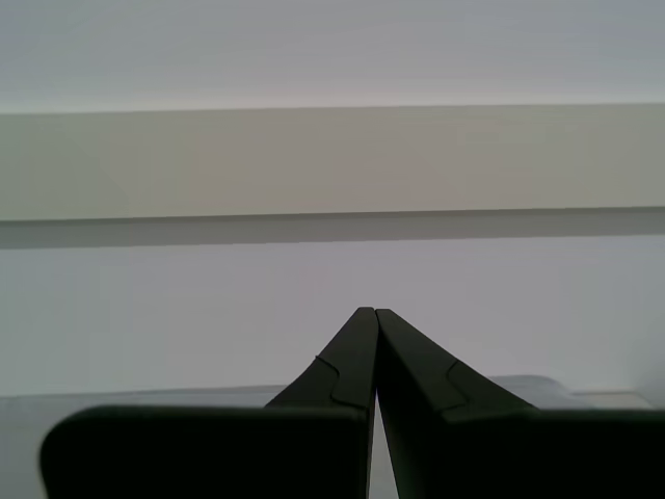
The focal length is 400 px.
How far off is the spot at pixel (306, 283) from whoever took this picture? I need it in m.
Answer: 0.548 meters.
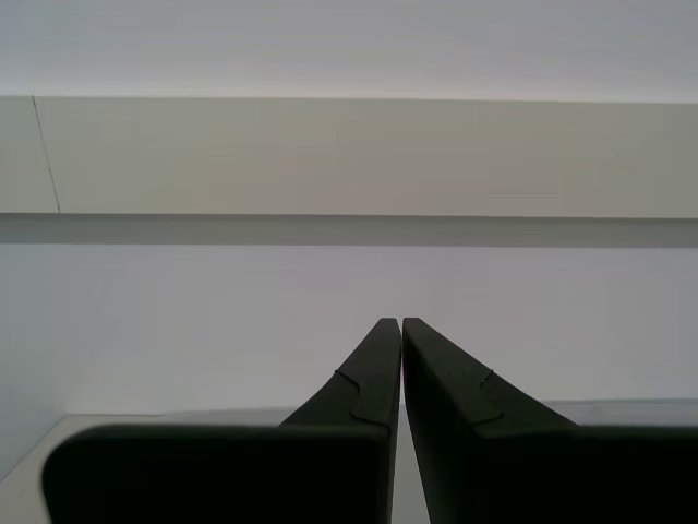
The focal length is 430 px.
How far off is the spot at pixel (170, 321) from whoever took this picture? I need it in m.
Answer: 0.550 meters.
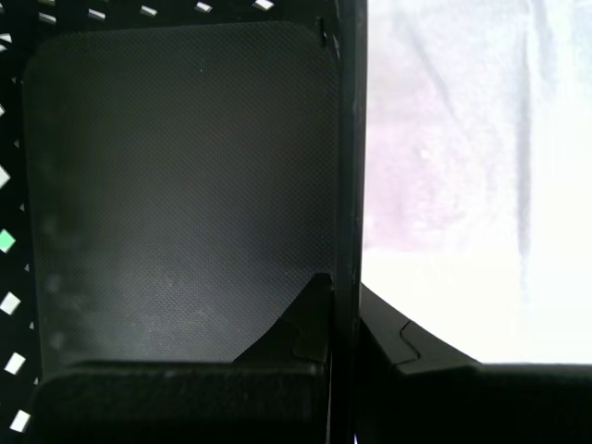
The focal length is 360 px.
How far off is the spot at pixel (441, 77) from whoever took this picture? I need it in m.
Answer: 0.262 meters.
